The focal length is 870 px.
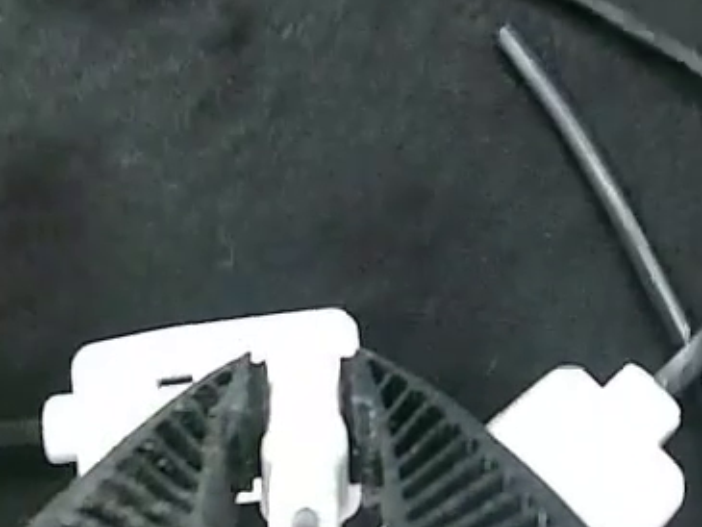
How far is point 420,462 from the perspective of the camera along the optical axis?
109 millimetres

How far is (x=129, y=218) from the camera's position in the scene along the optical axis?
172 millimetres

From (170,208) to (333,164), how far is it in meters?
0.033

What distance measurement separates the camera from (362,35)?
6.85 inches

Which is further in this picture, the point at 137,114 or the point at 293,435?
the point at 137,114

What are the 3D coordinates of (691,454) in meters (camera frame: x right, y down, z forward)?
(0.061, 0.034, 0.155)

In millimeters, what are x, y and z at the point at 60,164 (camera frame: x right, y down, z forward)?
(-58, -20, 175)

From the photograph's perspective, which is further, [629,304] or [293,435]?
[629,304]

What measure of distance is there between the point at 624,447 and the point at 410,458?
49 millimetres

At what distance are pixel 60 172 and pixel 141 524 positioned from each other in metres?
0.100

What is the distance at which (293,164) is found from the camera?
17.1cm

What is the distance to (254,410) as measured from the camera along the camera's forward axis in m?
0.123

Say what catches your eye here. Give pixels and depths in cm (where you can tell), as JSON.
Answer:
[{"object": "held plug", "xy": [306, 481], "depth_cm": 11.9}, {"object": "socket", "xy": [175, 376]}, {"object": "nearby cords", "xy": [608, 187]}]

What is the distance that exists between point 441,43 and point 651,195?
0.164 feet

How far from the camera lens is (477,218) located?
0.166 metres

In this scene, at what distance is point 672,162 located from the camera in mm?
164

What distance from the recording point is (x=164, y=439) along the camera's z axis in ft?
0.363

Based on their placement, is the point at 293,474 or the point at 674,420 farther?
the point at 674,420
